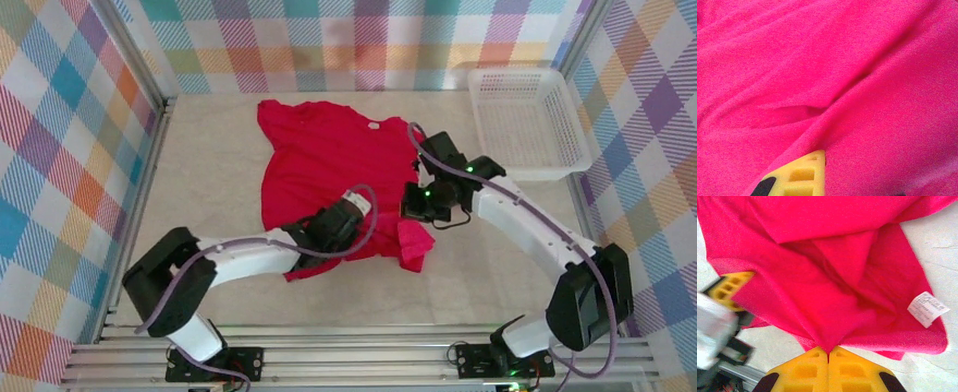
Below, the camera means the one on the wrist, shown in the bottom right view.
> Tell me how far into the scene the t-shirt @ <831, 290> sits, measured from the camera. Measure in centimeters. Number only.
19.9
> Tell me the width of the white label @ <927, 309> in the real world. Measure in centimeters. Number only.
3.0
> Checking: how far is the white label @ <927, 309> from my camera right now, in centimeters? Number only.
17.1
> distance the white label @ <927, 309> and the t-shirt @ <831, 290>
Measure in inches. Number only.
4.3
